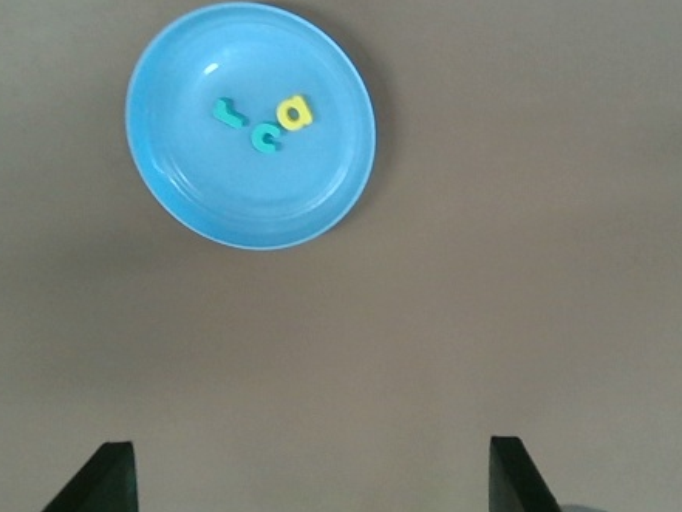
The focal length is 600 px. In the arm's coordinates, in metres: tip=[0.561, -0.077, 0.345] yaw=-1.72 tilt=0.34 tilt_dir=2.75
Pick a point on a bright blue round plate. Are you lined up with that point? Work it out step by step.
Bright blue round plate: at (251, 130)
Spot straight below the gripper: (374, 135)
Offset right in the image ≈ -0.102 m
Offset up in the image ≈ -0.001 m
Image right, in the arm's axes = (cos(yaw), sin(yaw)) = (cos(-1.72), sin(-1.72)) = (-0.149, -0.989)
Image up, in the arm's axes = (-sin(yaw), cos(yaw)) = (0.989, -0.149)
Move = offset right · image right + offset up · image up = -0.102 · (-0.149, -0.989) + (-0.001) · (0.989, -0.149) = (0.014, 0.101) m
Goal = tip + move = (0.561, -0.077) + (0.014, 0.101) = (0.575, 0.024) m
Distance to move = √(0.014² + 0.101²) = 0.102 m
Lined up (within 0.02 m)? 0.102 ≥ 0.02, so no
